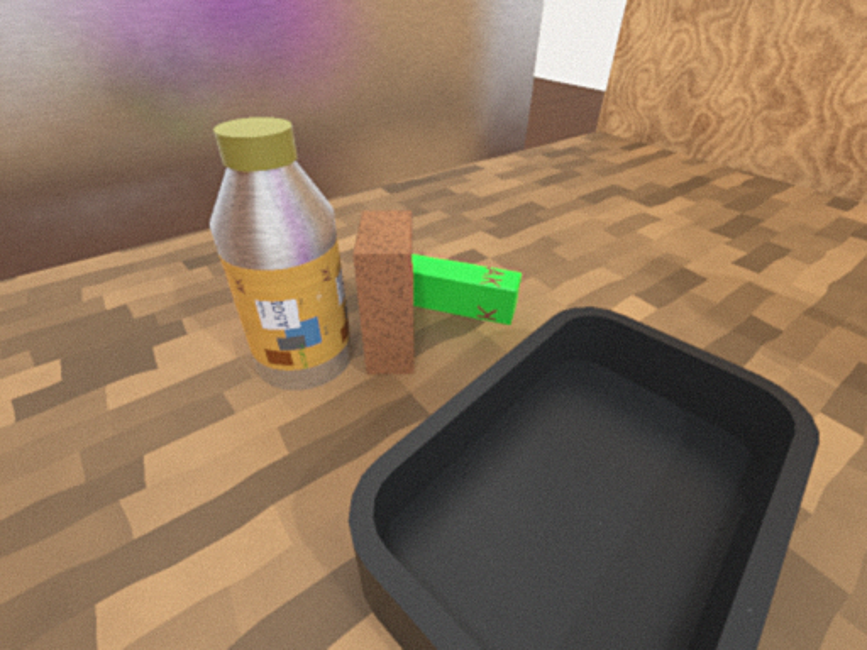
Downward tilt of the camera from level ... 38 degrees
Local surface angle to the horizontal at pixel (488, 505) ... 0 degrees
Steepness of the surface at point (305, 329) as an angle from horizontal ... 90 degrees
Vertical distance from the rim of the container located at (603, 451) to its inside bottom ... 3 centimeters
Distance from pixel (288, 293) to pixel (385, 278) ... 4 centimeters
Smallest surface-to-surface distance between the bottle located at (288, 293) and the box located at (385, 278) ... 1 centimeter
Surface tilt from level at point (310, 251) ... 90 degrees
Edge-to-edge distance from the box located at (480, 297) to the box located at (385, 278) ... 2 centimeters
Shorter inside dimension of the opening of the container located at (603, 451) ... 10 centimeters
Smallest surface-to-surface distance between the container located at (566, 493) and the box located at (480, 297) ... 4 centimeters
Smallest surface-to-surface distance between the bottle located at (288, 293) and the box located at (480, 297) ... 4 centimeters
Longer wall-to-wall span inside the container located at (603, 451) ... 16 centimeters
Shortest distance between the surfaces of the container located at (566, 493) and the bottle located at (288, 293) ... 8 centimeters
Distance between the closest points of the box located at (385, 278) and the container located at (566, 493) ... 5 centimeters
